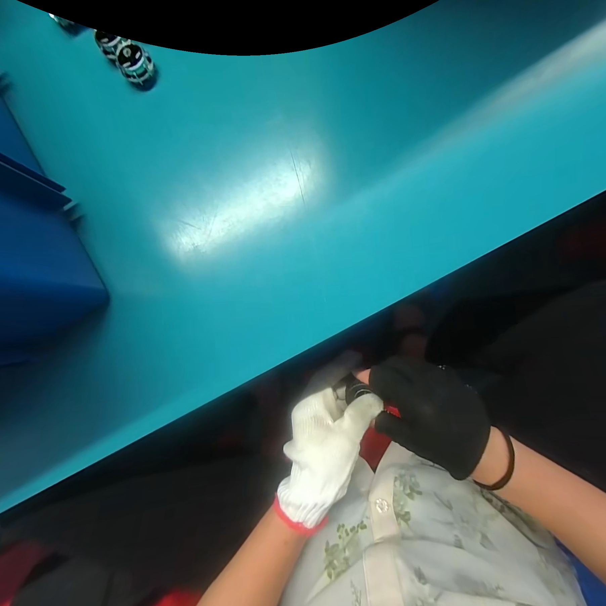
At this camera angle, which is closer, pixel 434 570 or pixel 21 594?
pixel 434 570

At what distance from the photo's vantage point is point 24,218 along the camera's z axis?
169 mm

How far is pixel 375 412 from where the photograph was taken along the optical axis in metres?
0.259

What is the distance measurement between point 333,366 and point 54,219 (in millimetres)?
262

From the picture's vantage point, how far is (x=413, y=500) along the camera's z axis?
269mm

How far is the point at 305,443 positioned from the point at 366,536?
0.105 meters

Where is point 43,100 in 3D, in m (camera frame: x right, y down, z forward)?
(-0.224, -0.175, 0.234)

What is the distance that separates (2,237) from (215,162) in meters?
0.292

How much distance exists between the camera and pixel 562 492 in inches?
8.64

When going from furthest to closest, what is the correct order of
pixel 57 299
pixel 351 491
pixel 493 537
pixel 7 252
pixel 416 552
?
pixel 351 491
pixel 493 537
pixel 416 552
pixel 57 299
pixel 7 252

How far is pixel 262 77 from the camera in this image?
1.227 feet

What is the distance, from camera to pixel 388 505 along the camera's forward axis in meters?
0.272

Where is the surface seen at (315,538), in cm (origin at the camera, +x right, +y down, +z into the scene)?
(1.3, 24.4, 28.0)

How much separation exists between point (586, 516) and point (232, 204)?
0.503m

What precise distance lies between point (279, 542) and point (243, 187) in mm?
435

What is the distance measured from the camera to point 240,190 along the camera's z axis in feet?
1.373

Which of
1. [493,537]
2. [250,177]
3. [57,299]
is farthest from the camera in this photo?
[250,177]

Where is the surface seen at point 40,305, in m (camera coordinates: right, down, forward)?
(-0.163, 0.001, 0.168)

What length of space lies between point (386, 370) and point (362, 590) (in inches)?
6.33

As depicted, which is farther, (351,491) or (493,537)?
(351,491)

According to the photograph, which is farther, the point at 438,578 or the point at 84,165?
the point at 84,165

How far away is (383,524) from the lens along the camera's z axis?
0.259 meters

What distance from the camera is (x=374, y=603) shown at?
0.191 m
